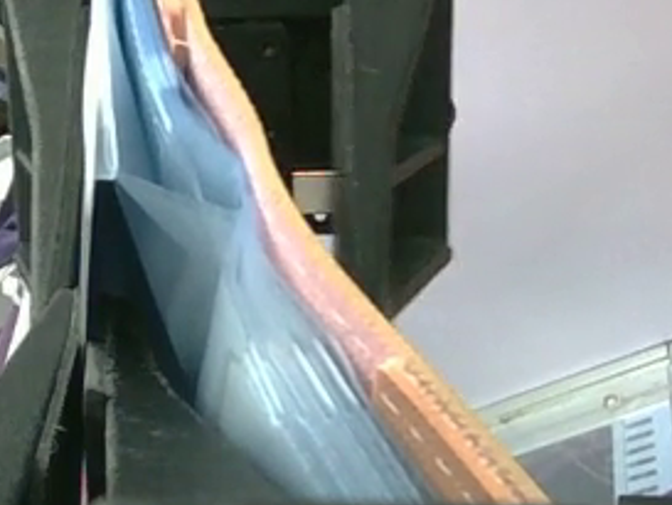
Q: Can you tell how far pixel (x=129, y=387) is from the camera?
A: 4.1 inches.
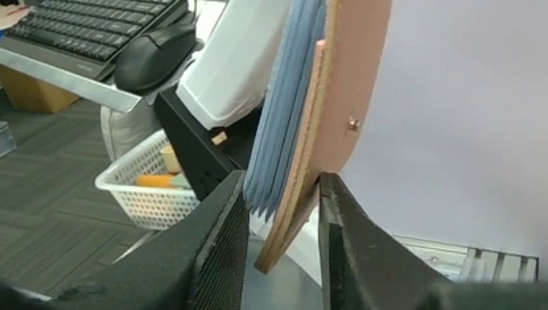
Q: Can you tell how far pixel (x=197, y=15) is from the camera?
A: 25.0 inches.
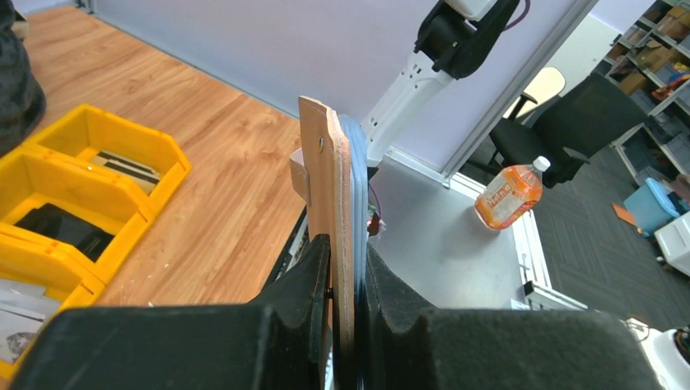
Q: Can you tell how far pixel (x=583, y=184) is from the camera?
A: 130.3 inches.
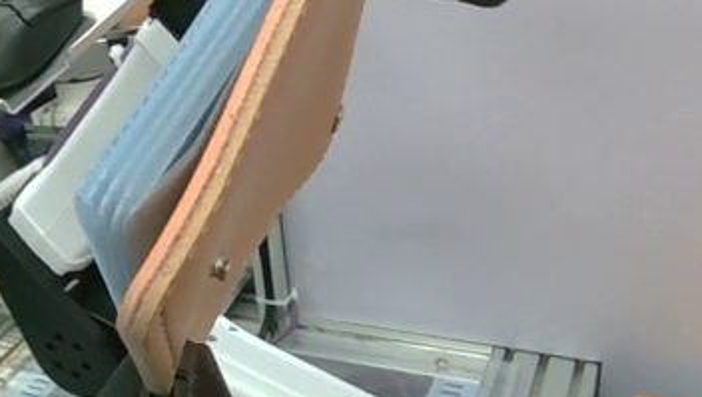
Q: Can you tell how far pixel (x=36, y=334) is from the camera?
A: 19.8 inches.
